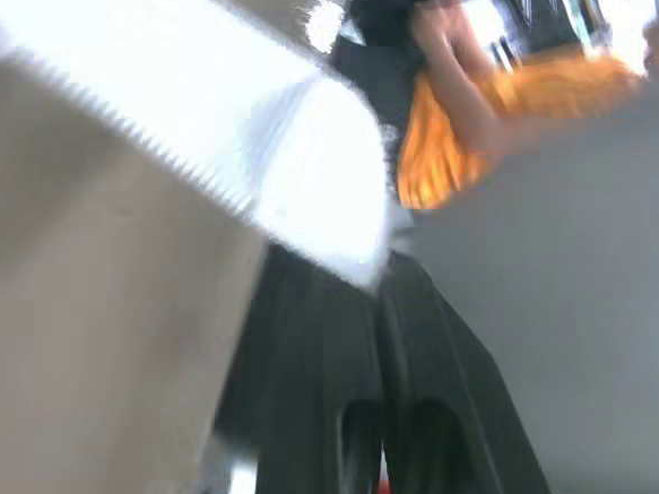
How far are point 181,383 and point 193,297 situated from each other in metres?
0.03

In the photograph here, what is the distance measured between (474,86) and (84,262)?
892 mm

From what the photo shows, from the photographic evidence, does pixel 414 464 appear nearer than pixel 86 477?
Yes

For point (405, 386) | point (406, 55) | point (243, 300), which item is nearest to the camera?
point (405, 386)

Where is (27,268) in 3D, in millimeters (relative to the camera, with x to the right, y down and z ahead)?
(-72, 5, 104)

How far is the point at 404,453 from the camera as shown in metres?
0.06

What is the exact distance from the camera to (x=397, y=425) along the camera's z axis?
0.204 feet

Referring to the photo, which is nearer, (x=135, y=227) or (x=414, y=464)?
(x=414, y=464)

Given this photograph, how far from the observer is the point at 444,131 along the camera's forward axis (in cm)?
89.3

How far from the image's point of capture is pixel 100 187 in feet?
0.39

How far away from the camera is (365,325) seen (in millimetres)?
68

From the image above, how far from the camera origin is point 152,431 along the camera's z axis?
0.397 ft

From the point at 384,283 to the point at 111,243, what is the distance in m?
0.08

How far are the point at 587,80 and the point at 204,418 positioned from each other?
0.97m

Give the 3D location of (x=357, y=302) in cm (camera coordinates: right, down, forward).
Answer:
(0.5, 0.9, 7.1)

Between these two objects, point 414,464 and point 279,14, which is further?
point 279,14

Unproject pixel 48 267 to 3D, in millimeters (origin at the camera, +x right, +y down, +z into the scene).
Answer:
(-69, 5, 108)

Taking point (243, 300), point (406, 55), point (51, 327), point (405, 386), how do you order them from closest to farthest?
point (405, 386)
point (51, 327)
point (243, 300)
point (406, 55)

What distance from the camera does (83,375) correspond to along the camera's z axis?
11.0cm

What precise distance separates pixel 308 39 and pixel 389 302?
7.07 inches

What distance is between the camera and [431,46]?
861 mm

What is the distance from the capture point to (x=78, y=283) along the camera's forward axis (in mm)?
113
